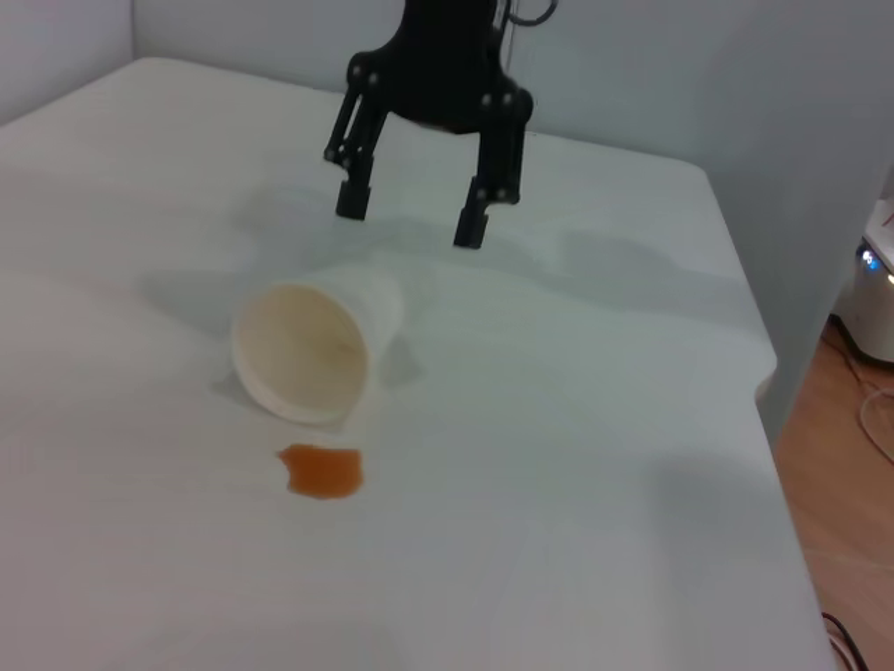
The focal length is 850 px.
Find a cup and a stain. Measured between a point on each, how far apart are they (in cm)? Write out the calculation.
Cup: pixel (312, 338), depth ≈ 41.2 cm
Stain: pixel (321, 474), depth ≈ 38.6 cm
Offset across the image ≈ 6.2 cm
Depth offset = 41.2 - 38.6 = 2.6 cm
Total distance = √(offset across the image² + depth offset²) = √(6.2² + 2.6²) = 6.7 cm
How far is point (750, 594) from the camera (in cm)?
36.5
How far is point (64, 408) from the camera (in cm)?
39.8
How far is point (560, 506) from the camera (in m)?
0.393
